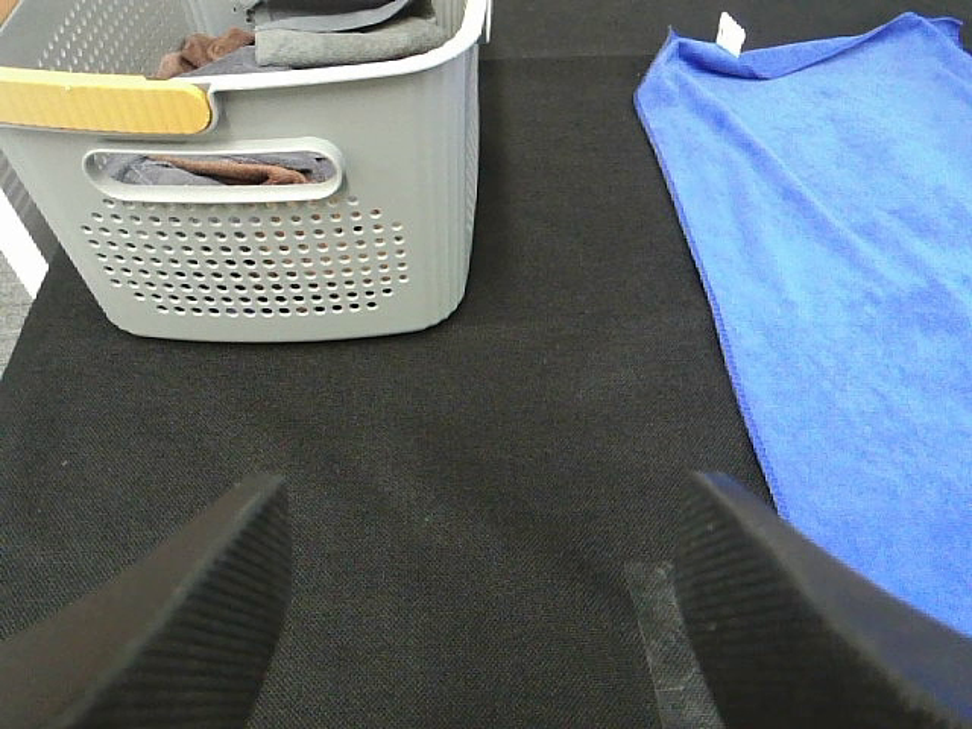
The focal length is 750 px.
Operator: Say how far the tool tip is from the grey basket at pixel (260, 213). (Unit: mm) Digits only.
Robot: 315
